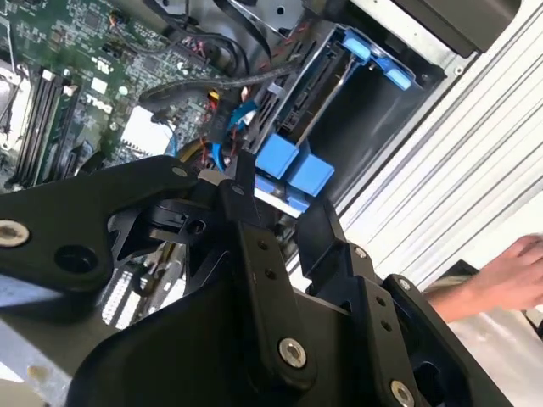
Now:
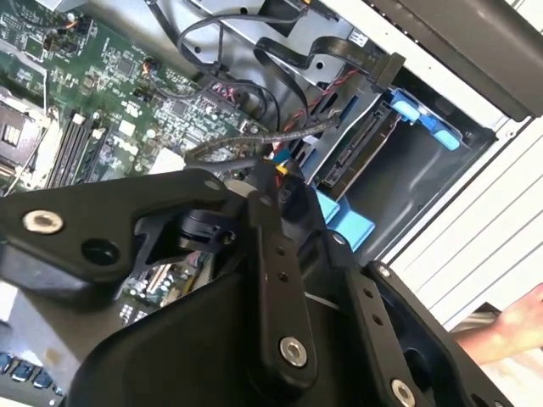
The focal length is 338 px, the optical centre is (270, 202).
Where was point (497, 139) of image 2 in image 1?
[446, 76]
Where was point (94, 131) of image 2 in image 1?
[65, 88]
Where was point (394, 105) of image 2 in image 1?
[346, 43]
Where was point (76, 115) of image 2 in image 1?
[45, 71]
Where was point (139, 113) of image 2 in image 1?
[110, 69]
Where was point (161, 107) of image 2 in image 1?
[132, 63]
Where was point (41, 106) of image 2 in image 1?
[9, 62]
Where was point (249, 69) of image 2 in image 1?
[220, 24]
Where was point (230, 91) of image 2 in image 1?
[199, 44]
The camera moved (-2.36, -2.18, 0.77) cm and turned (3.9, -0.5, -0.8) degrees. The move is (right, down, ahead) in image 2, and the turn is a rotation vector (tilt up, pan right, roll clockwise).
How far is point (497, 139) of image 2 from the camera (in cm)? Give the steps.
Same point in image 1: (446, 76)
Lens distortion: small
With the camera's turn undone = (446, 76) rotated by (-3.9, 0.5, 0.8) degrees = (447, 104)
Parallax in x = 447 − 497 = -50 px
Pixels from centre = 447 − 270 = 177 px
Depth = (focal length × move right − pixels from centre × move ahead) / parallax = (338 × (-2.36) − 177 × 0.77) / (-50) = (-797.68 − 136.29) / (-50) = -933.97 / (-50) = 18.7 cm
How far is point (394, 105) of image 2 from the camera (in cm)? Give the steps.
Same point in image 1: (346, 43)
Lens distortion: small
With the camera's turn undone = (346, 43) rotated by (-3.9, 0.5, 0.8) degrees = (349, 71)
Parallax in x = 349 − 394 = -45 px
Pixels from centre = 349 − 270 = 79 px
Depth = (focal length × move right − pixels from centre × move ahead) / parallax = (338 × (-2.36) − 79 × 0.77) / (-45) = (-797.68 − 60.83) / (-45) = -858.51 / (-45) = 19.1 cm
